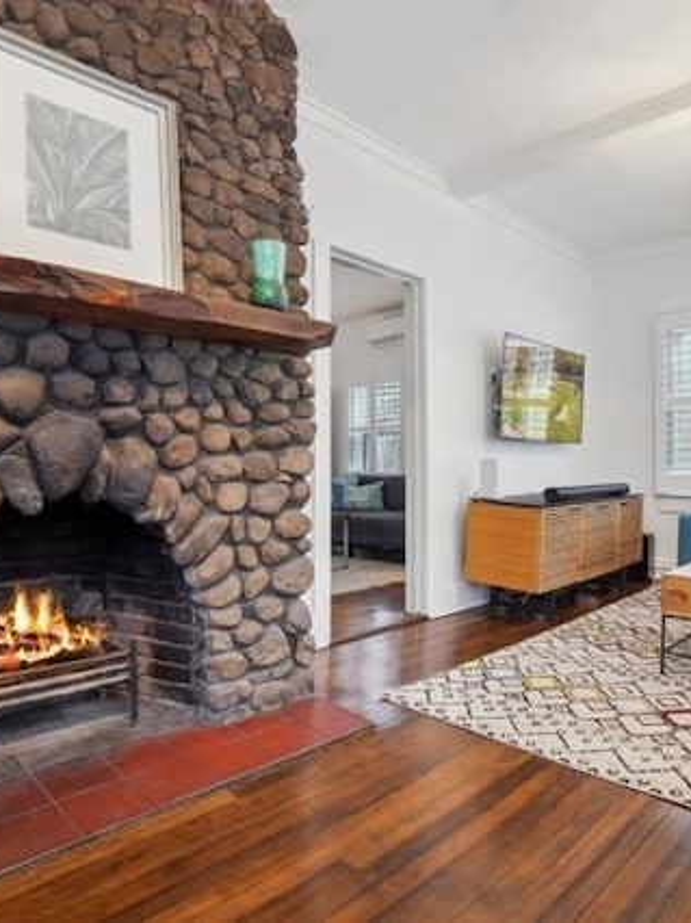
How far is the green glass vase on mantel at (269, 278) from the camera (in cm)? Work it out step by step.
Edges: (269, 238), (270, 308)
Real size ≈ 26.0 cm
Apparent size = √((270 - 269)² + (308 - 238)²) = 70 px
Focal length ≈ 630 px
Distance = focal length × real size / apparent size = 630 × 26.0 / 70 = 234.0 cm
